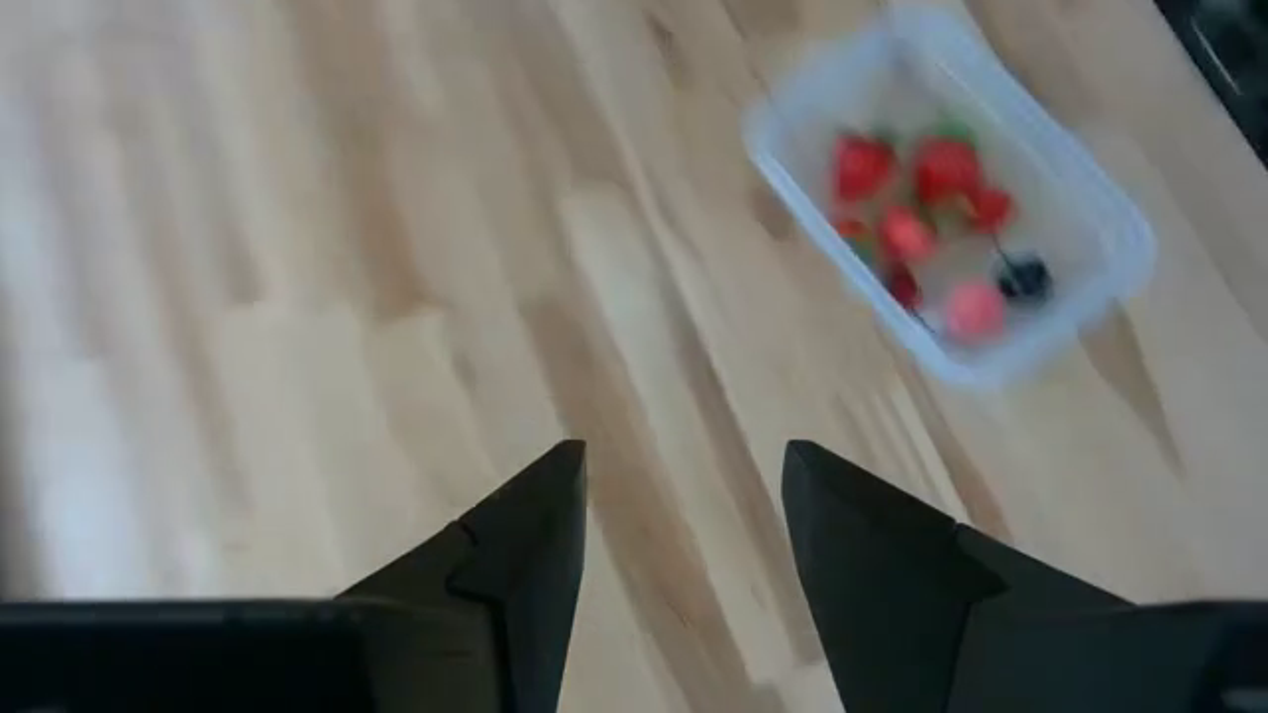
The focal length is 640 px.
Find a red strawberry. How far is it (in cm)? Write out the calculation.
Location: (864, 165)
Edges: (865, 137), (865, 199)
Size in the image = 199 - 137 = 62 px
True size ≈ 3.2 cm
Depth = focal length * true size / size in the image = 640 * 3.2 / 62 = 33.0 cm
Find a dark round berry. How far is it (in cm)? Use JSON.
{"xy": [1023, 278], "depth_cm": 33.0}
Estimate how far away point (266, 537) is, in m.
0.345
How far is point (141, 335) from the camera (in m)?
0.372
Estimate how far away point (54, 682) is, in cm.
3.5
